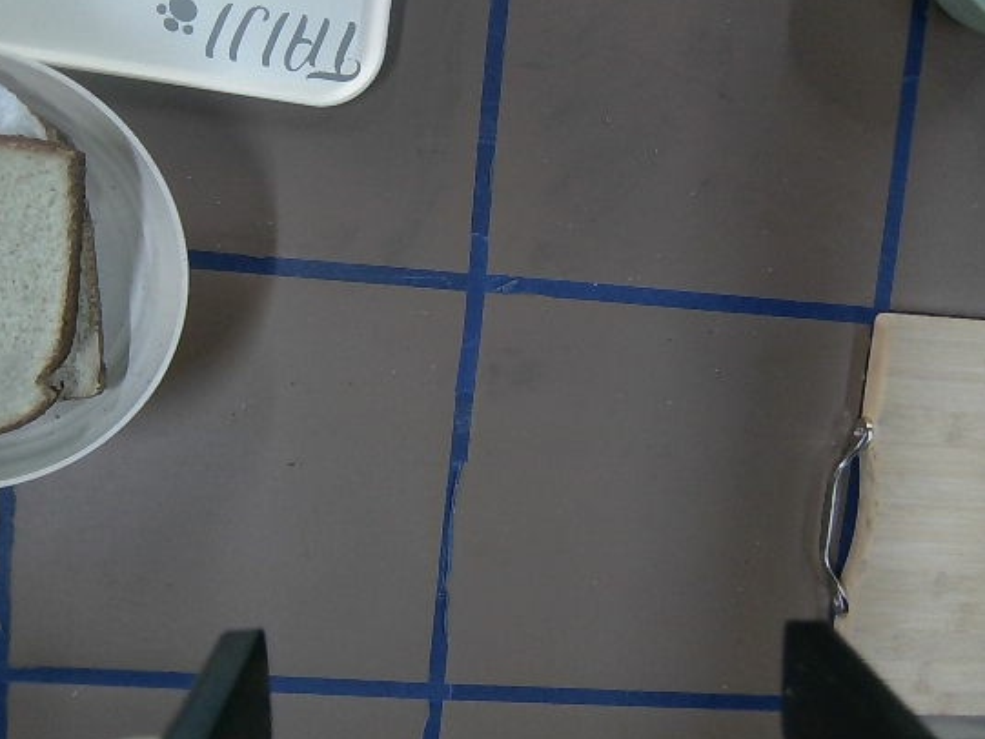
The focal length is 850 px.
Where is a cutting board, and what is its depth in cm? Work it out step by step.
Pixel: (940, 574)
Opposite edges: (936, 317), (936, 714)
Span in pixels = 714 - 317 = 397 px
Physical span ≈ 24.0 cm
Distance = focal length × physical span / span in pixels = 850 × 24.0 / 397 = 51.4 cm
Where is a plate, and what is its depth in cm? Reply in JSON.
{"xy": [144, 273], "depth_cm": 43.4}
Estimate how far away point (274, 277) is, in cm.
46.0
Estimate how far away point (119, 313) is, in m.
0.45
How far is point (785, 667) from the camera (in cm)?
14.5
